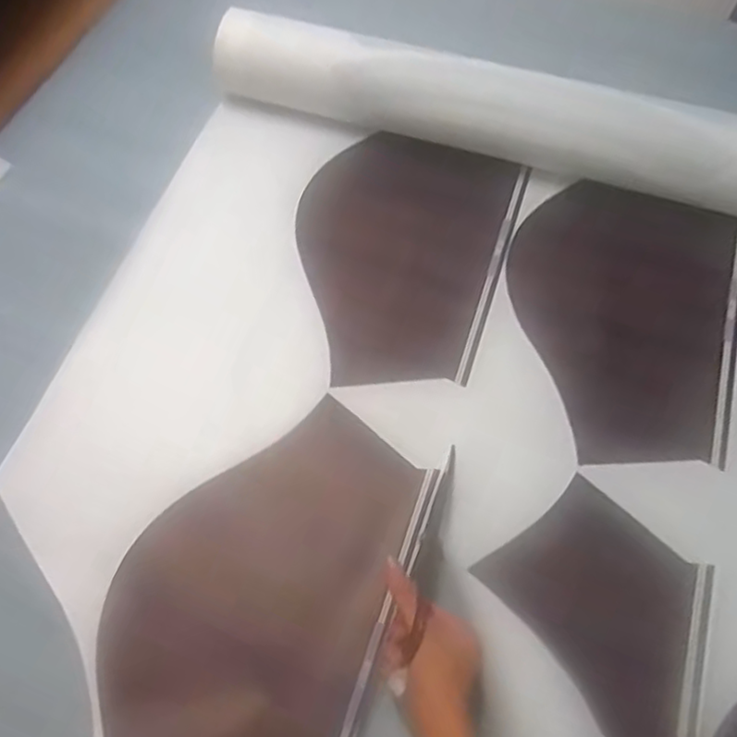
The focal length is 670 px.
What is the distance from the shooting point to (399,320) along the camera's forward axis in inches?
30.76

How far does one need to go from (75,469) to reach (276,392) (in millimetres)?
227

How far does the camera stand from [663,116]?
0.861 m

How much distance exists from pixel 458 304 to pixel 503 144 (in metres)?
0.254

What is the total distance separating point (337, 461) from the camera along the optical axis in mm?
684

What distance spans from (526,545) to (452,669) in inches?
9.08

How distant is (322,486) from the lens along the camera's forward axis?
672mm

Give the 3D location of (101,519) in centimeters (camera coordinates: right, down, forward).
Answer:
(-27.1, 15.2, 63.9)

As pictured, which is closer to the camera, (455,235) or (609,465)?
(609,465)

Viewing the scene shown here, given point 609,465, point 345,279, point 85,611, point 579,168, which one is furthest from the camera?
point 579,168

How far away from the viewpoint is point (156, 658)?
598mm

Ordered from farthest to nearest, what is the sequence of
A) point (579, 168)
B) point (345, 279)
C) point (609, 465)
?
point (579, 168)
point (345, 279)
point (609, 465)

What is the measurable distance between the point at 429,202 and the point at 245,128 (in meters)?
0.284

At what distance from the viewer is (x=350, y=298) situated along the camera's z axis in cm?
79.2

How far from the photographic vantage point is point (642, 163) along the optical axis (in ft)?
2.913

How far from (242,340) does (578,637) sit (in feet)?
1.519

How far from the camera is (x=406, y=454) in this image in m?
0.697

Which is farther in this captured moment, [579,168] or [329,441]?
[579,168]

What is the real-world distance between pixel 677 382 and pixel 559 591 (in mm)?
267

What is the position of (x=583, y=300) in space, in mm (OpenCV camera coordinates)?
(247, -79, 818)

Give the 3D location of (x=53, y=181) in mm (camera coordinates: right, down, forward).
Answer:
(-434, -255, 874)

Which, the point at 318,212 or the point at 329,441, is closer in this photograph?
the point at 329,441

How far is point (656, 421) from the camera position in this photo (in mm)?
749
